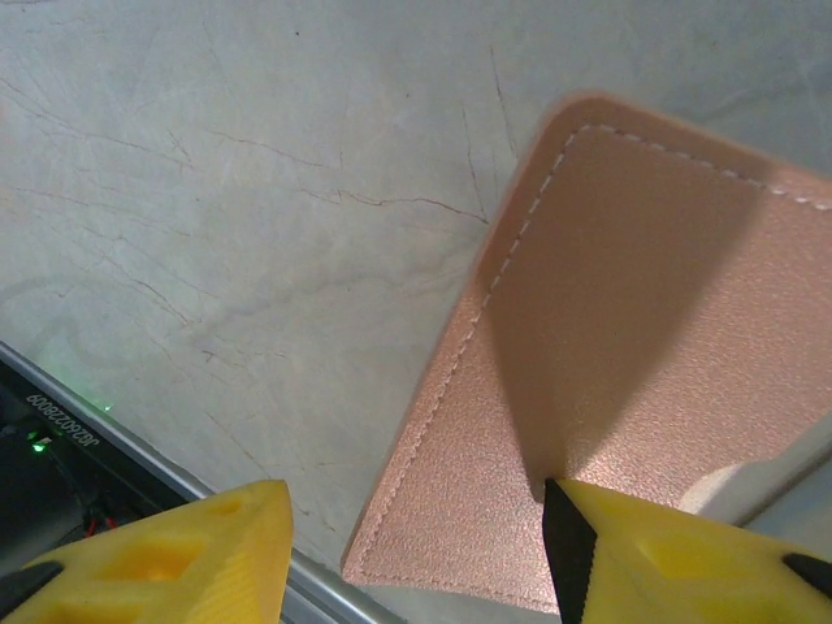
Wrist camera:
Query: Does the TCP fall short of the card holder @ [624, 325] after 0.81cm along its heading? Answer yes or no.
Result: yes
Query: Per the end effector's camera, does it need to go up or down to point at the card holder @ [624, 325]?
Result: up
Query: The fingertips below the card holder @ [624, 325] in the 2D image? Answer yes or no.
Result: yes
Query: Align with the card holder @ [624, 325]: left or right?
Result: right
